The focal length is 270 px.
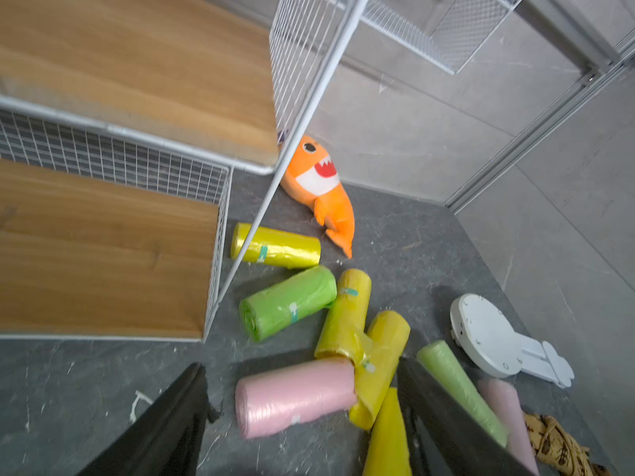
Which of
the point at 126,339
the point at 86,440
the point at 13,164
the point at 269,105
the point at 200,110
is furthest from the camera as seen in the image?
the point at 13,164

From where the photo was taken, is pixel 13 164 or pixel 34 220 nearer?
pixel 34 220

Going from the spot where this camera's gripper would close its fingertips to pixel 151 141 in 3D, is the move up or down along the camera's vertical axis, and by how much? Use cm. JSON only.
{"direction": "up", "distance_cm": 8.9}

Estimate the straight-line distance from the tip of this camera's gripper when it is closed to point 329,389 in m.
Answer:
0.234

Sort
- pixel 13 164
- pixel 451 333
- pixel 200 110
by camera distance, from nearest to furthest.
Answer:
pixel 200 110 < pixel 13 164 < pixel 451 333

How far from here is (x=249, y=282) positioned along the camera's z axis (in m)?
0.376

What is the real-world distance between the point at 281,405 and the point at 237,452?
6.0 centimetres

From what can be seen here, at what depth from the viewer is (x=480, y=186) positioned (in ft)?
2.586

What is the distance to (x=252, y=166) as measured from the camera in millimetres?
138

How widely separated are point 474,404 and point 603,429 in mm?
429

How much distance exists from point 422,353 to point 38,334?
18.33 inches

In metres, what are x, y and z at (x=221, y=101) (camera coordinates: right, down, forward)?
(-0.053, -0.070, 0.141)

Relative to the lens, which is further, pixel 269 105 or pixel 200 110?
pixel 269 105

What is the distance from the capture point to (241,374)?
12.05 inches

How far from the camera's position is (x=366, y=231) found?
56.9 centimetres

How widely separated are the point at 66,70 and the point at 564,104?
0.887 metres

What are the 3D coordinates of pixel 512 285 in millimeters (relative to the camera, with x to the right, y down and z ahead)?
(508, 115, 728)

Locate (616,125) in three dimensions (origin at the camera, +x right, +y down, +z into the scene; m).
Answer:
(0.624, -0.221, 0.582)

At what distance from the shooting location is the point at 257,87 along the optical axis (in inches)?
6.61

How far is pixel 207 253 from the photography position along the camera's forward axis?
354 mm

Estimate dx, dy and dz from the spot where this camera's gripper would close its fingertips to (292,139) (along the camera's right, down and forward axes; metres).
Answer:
(-0.008, -0.093, 0.032)

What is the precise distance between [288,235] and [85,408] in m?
0.276

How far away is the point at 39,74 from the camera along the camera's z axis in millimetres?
99

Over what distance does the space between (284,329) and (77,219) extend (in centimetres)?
28.2

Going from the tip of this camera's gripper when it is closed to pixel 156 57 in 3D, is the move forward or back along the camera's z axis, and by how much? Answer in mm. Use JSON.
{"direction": "forward", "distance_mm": 41}

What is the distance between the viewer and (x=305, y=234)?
1.575 ft
